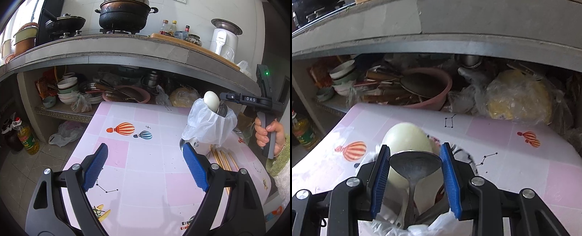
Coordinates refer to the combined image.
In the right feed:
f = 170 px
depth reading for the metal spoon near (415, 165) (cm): 12.0
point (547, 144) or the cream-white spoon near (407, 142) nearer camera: cream-white spoon near (407, 142)
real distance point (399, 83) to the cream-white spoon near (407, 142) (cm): 50.6
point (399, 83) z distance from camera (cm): 61.5
